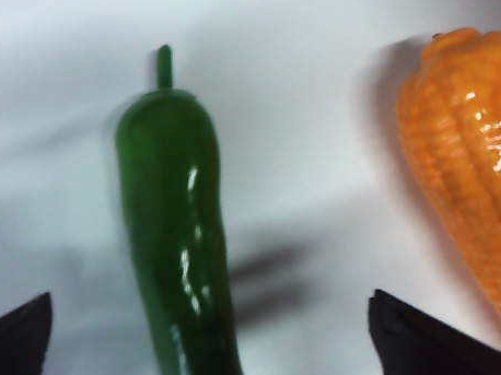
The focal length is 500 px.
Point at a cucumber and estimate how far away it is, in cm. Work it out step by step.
Location: (183, 262)
Opposite edges: (136, 277), (226, 257)
Apparent size = sqrt((226 - 136)^2 + (277 - 257)^2) = 92 px
True size ≈ 2.8 cm
Depth = focal length * true size / apparent size = 500 * 2.8 / 92 = 15.2 cm
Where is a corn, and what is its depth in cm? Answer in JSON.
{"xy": [488, 175], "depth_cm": 14.4}
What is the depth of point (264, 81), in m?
0.186
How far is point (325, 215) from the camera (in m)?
0.182
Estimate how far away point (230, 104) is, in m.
0.183
